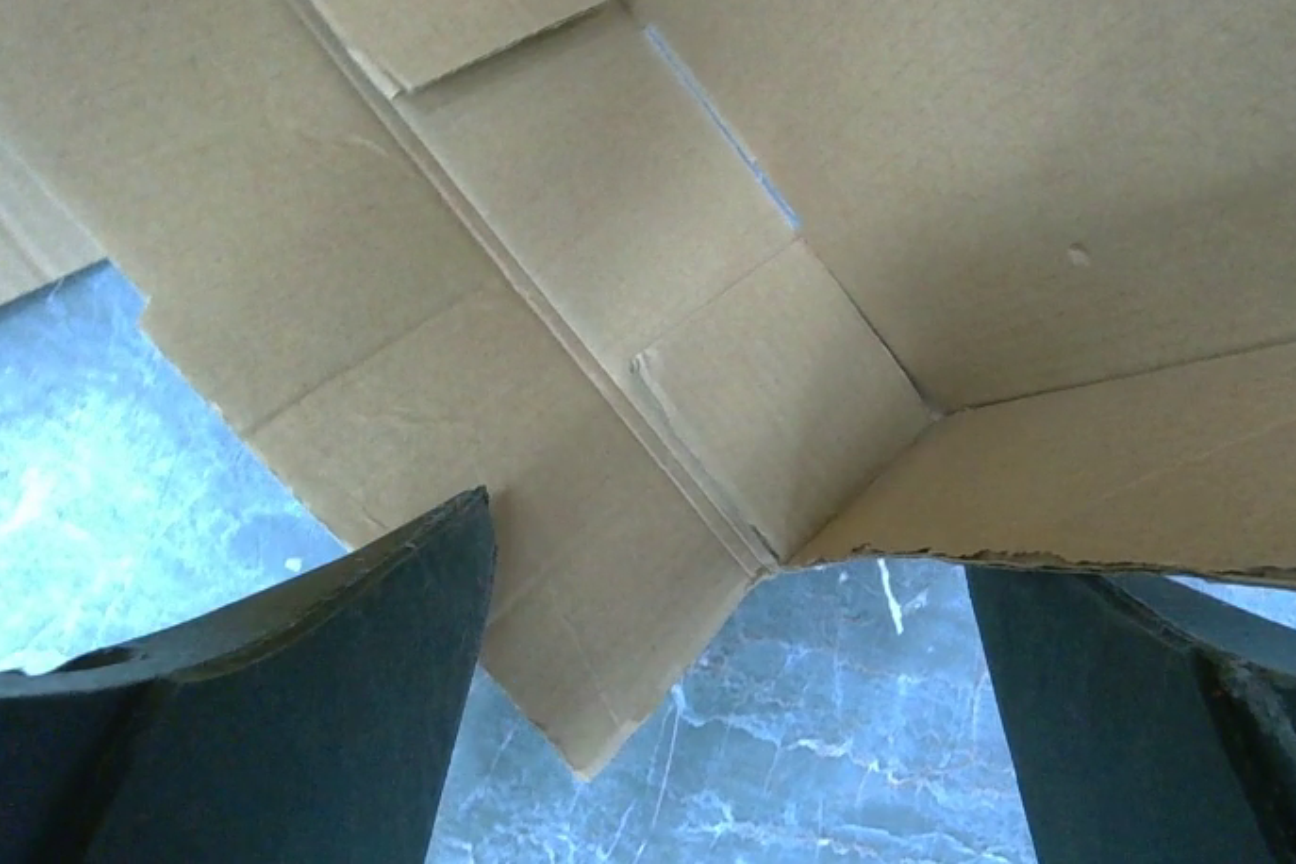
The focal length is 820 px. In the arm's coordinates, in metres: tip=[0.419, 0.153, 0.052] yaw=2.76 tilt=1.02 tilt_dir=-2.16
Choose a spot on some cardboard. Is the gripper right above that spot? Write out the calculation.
Cardboard: at (1125, 334)
Where the gripper would land: (687, 504)
Offset right in the image ≈ 0.062 m
Offset up in the image ≈ 0.029 m
Image right, in the arm's axes = (cos(yaw), sin(yaw)) = (cos(2.76), sin(2.76)) = (-0.928, 0.372)
Image up, in the arm's axes = (-sin(yaw), cos(yaw)) = (-0.372, -0.928)
Move = offset right × image right + offset up × image up = 0.062 × (-0.928, 0.372) + 0.029 × (-0.372, -0.928) = (-0.068, -0.004) m
Goal = tip + move = (0.419, 0.153) + (-0.068, -0.004) = (0.351, 0.149) m
Distance to move = √((-0.068)² + (-0.004)²) = 0.068 m
Lined up (within 0.02 m)? 0.068 ≥ 0.02, so no
